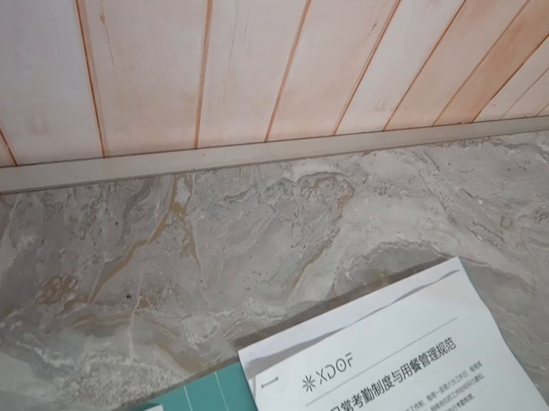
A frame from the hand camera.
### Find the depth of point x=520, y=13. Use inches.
About 13.8 inches.

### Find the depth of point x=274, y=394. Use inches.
About 8.7 inches.

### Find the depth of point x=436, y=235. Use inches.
About 13.2 inches.

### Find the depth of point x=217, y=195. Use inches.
About 11.4 inches.

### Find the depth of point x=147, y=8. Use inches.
About 9.1 inches.

